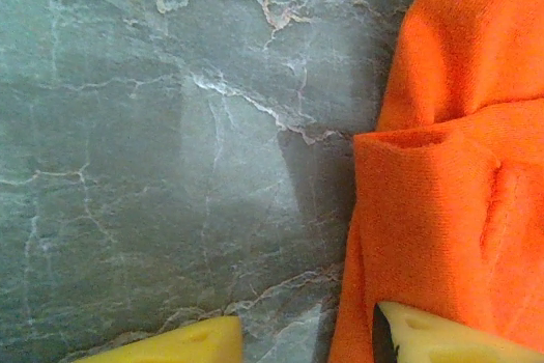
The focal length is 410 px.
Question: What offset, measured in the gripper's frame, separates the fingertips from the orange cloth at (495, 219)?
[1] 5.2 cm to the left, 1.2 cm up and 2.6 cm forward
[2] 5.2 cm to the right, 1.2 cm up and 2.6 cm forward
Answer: 2

